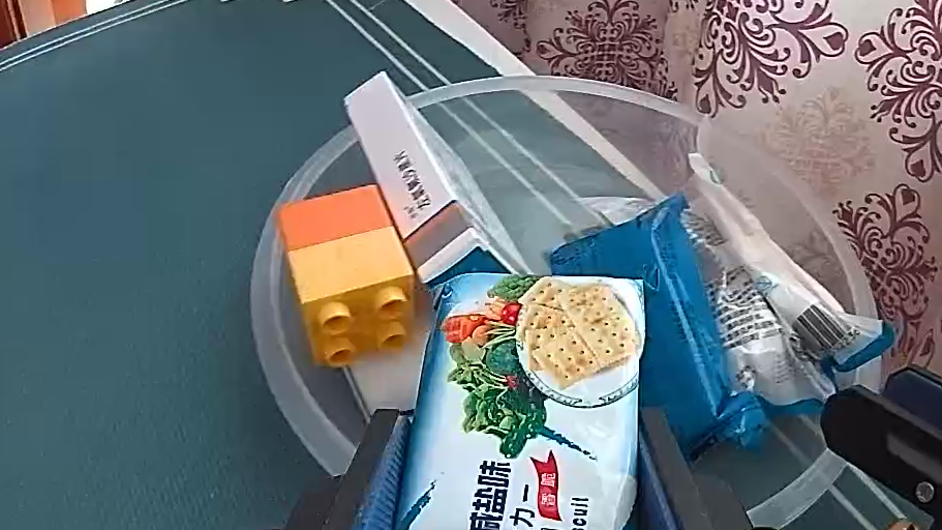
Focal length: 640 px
1. Please tell me how long the orange-yellow block @ (350, 266) is. Answer in inches.
1.8 inches
2. gripper aperture needed for the orange-yellow block @ (350, 266) (inches)?
1.3 inches
3. For this image, determine the depth of the orange-yellow block @ (350, 266). Answer in inches.
6.6 inches
